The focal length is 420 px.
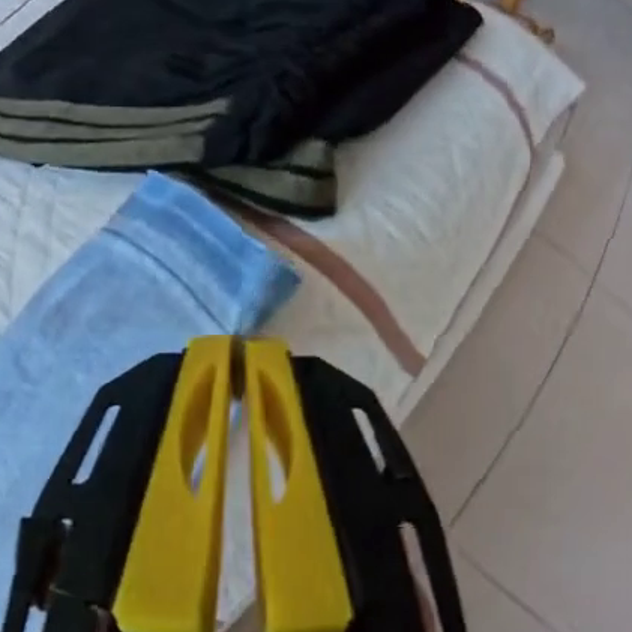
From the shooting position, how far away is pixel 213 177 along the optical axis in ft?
0.689

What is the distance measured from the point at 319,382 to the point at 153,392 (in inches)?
1.58

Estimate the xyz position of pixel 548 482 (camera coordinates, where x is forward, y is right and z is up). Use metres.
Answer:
(0.781, 0.505, -0.322)

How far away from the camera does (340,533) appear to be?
0.068 m

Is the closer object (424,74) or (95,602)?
(95,602)

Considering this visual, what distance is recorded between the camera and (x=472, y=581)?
2.318 ft

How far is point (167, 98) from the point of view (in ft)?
0.725

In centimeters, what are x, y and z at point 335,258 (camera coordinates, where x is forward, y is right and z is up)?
(21.3, 1.0, 2.9)

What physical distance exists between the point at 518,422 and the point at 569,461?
15.2 cm

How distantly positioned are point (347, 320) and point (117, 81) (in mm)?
215

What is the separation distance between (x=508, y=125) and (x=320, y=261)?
18.0 cm

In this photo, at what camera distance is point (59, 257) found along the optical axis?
0.215m

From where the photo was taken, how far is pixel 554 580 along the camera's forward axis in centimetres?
70.8

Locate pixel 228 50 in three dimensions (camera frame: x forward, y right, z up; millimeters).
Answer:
(230, -46, 163)

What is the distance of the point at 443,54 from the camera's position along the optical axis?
9.29 inches

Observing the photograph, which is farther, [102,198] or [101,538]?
[102,198]

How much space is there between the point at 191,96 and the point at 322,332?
5.88 inches

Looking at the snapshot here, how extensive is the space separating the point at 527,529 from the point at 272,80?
896 millimetres

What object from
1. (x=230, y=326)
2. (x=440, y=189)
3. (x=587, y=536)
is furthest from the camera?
(x=587, y=536)

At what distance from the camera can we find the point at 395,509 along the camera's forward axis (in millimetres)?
73

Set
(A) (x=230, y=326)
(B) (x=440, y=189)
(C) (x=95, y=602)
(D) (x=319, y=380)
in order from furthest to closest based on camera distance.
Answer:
(B) (x=440, y=189), (A) (x=230, y=326), (D) (x=319, y=380), (C) (x=95, y=602)

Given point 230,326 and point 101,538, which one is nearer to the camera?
point 101,538

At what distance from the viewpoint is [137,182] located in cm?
23.0
